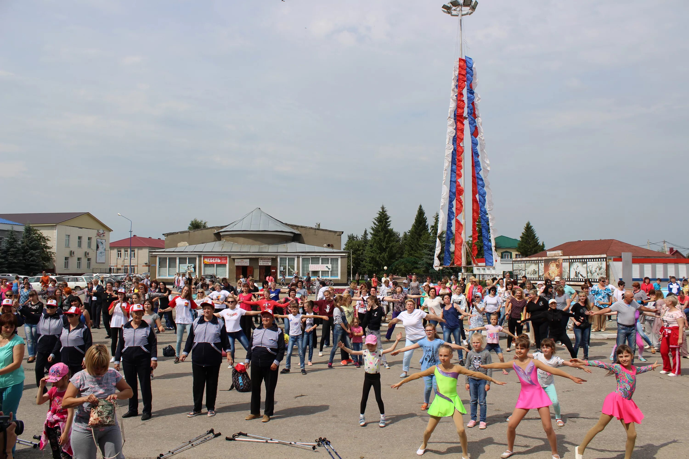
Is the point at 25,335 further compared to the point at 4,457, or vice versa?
the point at 25,335

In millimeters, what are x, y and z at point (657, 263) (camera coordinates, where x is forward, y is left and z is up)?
(27219, -17369, -1866)

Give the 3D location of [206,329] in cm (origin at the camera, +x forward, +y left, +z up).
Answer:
(728, 205, -149)

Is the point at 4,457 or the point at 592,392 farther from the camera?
the point at 592,392

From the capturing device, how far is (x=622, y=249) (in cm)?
5759

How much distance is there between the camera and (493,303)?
12938mm

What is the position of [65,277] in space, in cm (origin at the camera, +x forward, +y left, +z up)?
(4166, 2372, -405)

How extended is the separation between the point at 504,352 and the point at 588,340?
6.53 feet

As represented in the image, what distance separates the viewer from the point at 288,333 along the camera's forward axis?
1171 centimetres

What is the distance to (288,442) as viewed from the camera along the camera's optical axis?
19.2ft

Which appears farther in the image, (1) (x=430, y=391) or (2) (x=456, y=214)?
(2) (x=456, y=214)

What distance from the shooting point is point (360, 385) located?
912 cm

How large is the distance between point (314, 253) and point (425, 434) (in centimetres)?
4168

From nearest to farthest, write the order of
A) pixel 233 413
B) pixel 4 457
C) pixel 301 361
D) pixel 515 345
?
pixel 4 457 < pixel 515 345 < pixel 233 413 < pixel 301 361

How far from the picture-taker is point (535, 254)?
79938 millimetres

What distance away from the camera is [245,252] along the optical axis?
48281mm

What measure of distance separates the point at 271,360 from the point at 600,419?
4.24 m

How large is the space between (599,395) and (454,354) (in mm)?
3798

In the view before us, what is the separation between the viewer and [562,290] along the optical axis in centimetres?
1175

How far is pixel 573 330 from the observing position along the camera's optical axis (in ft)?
45.5

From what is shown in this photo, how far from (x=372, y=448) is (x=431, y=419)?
2.62ft

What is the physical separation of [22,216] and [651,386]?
8368 cm

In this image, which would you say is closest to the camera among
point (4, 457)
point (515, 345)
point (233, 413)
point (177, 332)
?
point (4, 457)
